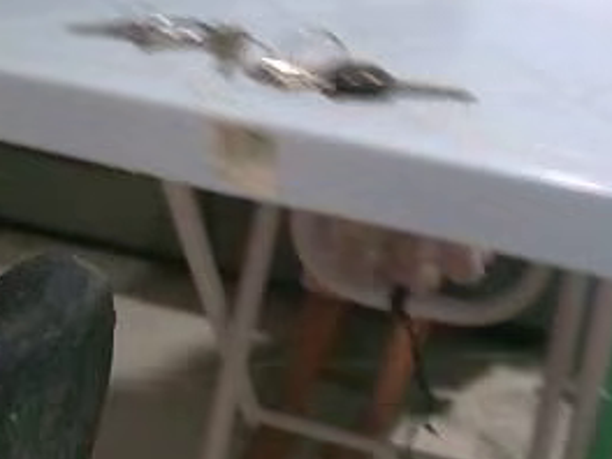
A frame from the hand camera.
Q: More than 400 mm between the camera and the keys at 355,77?
A: Yes
Q: More than 300 mm between the camera and the surface at 513,124?
A: Yes
Q: More than 480 mm between the camera and the surface at 362,272?
A: Yes
Q: More than 500 mm between the camera and the surface at 478,279?
A: Yes
